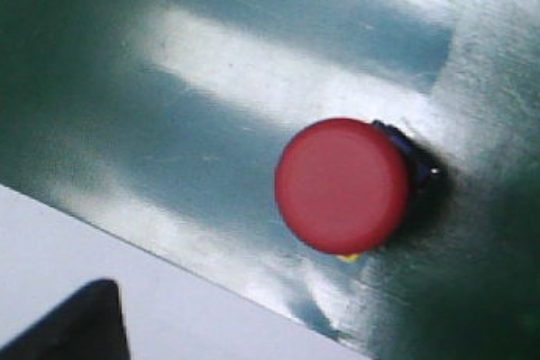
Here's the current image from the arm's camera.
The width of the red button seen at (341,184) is 3.2 centimeters.
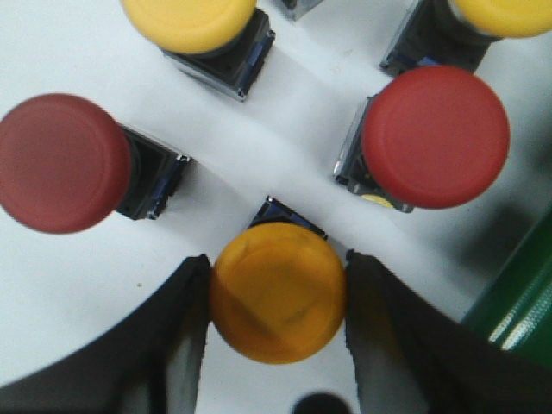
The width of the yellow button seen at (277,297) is 3.7 centimeters.
